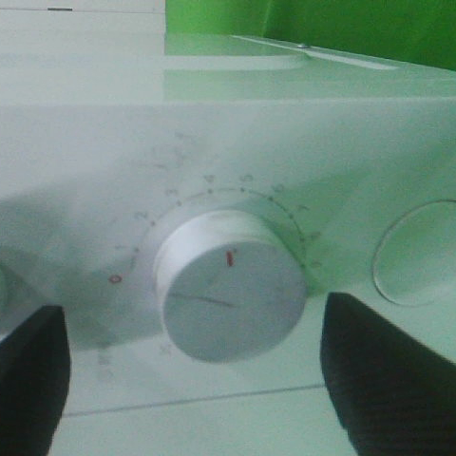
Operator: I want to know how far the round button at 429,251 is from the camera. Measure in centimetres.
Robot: 13 centimetres
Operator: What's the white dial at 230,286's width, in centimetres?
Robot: 4 centimetres
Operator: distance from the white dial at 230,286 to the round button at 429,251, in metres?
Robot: 0.06 metres
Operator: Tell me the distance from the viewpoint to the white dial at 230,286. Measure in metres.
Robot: 0.11 metres
